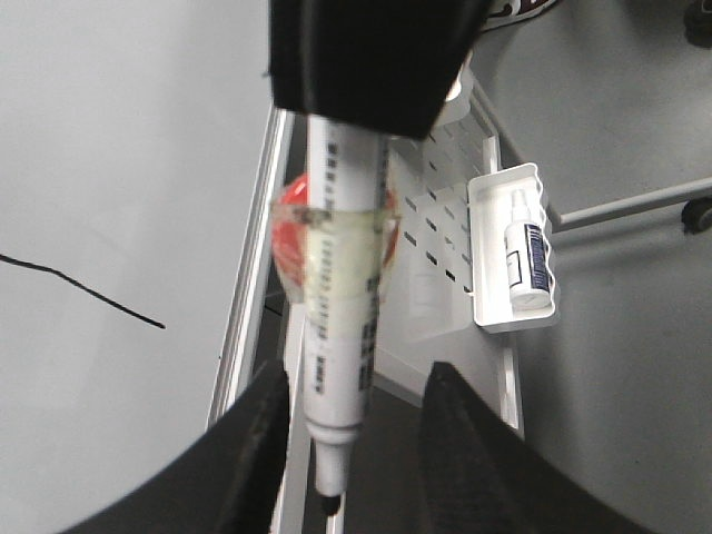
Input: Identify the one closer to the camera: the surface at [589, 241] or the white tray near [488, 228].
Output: The white tray near [488, 228], I think.
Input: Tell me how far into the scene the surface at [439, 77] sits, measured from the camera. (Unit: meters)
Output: Close to 0.088 meters.
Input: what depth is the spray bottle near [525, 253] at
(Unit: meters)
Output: Roughly 0.589 meters from the viewpoint.
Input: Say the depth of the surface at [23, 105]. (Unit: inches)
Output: Looks like 8.7 inches.
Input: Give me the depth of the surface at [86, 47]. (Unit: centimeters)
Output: About 25.2 centimeters.
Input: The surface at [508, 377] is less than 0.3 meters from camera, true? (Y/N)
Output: N
